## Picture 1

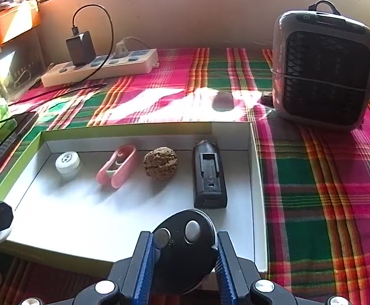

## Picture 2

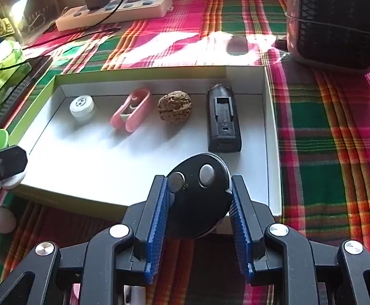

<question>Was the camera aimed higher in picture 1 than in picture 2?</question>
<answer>Yes.</answer>
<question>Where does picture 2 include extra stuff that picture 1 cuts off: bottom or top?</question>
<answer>Bottom.</answer>
